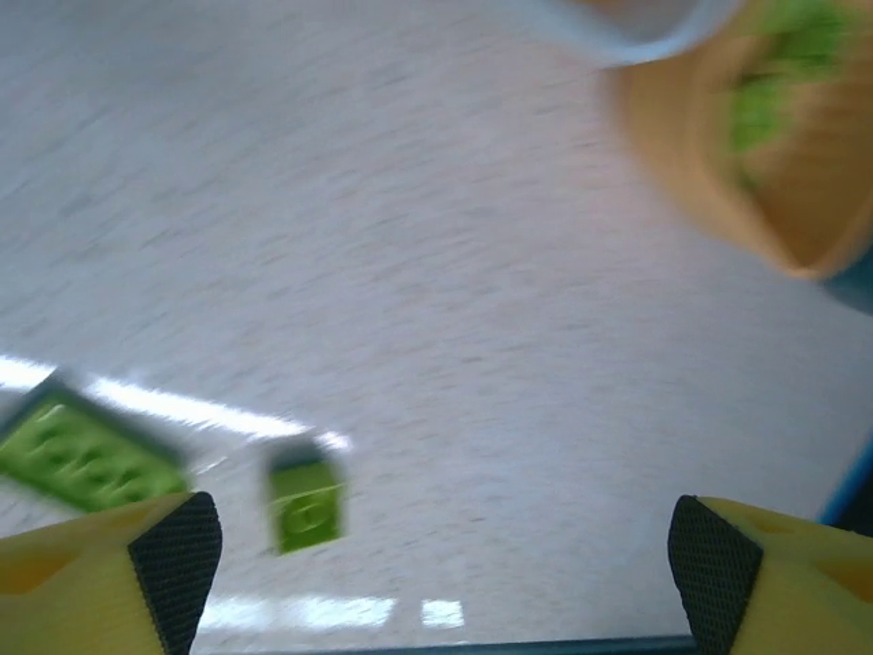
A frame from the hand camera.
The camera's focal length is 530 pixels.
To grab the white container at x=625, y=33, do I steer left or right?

Should be right.

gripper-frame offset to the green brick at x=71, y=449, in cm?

Measured from the fingertips in the gripper's frame, the green brick at x=71, y=449 lies 13.5cm left, 5.4cm down and 8.0cm forward.

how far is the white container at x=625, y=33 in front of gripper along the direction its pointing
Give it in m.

0.131m from the fingertips.

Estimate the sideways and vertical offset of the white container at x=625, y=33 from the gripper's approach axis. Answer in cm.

It's 5.8cm right and 8.0cm up in the gripper's frame.

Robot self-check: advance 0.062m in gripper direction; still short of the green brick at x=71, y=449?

yes

